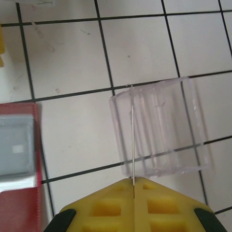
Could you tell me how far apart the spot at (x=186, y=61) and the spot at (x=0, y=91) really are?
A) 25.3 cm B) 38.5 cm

A

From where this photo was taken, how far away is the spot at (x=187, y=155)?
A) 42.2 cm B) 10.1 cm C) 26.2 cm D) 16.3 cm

C

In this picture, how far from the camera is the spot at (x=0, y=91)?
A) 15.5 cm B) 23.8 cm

B

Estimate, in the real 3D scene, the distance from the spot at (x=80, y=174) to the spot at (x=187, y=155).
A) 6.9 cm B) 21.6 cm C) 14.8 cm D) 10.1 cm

C

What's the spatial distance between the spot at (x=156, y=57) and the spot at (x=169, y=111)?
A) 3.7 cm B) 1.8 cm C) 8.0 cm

C

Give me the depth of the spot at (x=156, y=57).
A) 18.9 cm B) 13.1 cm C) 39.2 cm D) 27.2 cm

D

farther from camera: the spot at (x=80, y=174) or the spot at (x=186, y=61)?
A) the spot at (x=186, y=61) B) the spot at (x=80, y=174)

A

